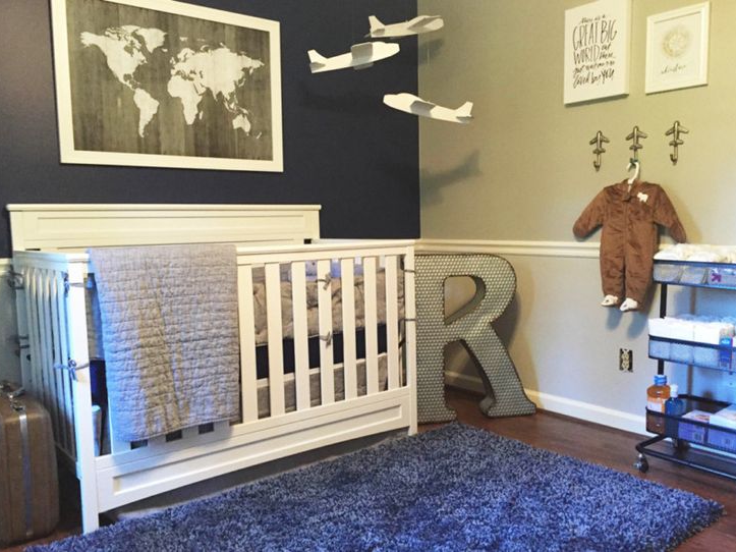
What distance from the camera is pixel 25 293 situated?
7.72 ft

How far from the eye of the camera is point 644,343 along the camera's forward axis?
2.76 m

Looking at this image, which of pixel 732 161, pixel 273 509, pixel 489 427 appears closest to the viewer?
pixel 273 509

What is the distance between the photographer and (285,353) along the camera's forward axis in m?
2.37

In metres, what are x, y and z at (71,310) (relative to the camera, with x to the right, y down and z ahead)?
(-0.88, 0.10, 1.86)

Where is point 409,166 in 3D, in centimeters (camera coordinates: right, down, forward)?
(25, -66, 377)

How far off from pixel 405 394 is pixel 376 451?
0.31 meters

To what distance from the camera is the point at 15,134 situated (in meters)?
2.43

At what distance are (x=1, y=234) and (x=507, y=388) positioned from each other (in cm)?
231

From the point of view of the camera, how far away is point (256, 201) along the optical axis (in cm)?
310

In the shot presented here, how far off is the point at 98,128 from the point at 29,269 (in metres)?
0.69

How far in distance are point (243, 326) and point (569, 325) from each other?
1.66 meters

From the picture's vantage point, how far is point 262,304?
89.4 inches

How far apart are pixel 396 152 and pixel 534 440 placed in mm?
1832

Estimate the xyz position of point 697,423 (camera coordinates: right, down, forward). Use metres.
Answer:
(1.21, 0.54, 2.30)

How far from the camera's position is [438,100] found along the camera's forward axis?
3.63 metres

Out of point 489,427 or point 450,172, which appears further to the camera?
point 450,172

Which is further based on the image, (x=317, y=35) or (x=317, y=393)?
(x=317, y=35)

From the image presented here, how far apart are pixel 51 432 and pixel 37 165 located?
1.11m

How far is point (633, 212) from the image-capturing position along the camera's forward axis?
8.69 ft

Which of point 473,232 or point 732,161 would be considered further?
point 473,232

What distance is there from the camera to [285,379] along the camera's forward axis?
2367mm

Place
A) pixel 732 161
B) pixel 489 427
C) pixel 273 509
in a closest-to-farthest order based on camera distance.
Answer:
pixel 273 509, pixel 732 161, pixel 489 427
